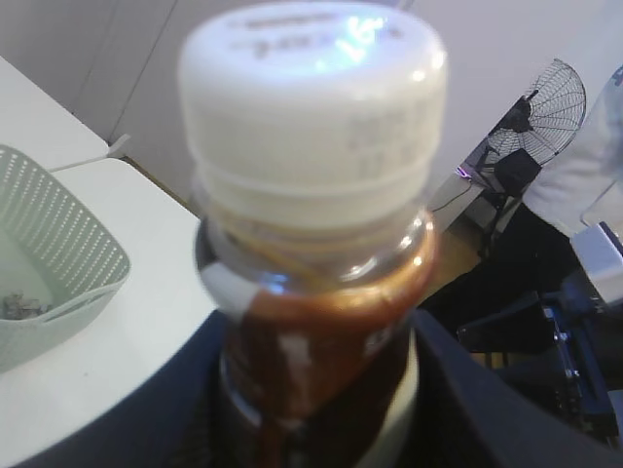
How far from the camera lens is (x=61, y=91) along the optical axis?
153.8 cm

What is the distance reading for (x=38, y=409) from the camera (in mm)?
408

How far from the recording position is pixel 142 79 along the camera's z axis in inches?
67.67

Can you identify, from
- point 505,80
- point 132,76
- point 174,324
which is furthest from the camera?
point 132,76

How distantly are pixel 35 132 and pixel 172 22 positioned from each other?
41.99 inches

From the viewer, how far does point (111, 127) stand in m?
1.82

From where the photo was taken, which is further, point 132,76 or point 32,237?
point 132,76

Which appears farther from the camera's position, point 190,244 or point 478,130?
point 478,130

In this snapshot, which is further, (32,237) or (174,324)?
(174,324)

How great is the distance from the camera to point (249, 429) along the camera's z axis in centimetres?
7.9

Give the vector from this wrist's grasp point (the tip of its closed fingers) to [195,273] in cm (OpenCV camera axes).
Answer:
(-16.4, 4.4, 54.4)

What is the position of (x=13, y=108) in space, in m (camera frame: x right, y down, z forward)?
(-0.433, -0.159, 0.701)

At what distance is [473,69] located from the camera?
50.74 inches

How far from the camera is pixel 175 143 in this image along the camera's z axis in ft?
6.04

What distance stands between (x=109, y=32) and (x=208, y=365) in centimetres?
164.5

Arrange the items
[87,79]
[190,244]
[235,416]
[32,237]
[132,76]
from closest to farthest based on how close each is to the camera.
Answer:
[235,416] → [32,237] → [190,244] → [87,79] → [132,76]

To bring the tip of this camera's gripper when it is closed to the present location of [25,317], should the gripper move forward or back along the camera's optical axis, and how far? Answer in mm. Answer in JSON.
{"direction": "forward", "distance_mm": 329}

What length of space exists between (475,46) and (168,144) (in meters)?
1.15

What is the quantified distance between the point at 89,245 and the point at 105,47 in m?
1.26

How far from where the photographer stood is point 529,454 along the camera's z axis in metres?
0.06

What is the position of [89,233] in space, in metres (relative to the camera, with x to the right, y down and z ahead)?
(-0.228, 0.015, 0.493)

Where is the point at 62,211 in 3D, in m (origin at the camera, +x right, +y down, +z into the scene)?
(-0.259, -0.008, 0.502)

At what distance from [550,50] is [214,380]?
140.1cm

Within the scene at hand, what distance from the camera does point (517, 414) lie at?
2.93 inches

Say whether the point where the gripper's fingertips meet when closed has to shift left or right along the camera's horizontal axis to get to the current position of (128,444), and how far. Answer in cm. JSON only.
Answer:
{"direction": "left", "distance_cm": 2.7}

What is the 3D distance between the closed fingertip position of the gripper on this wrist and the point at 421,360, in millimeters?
33

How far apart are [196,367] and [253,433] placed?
0.058 feet
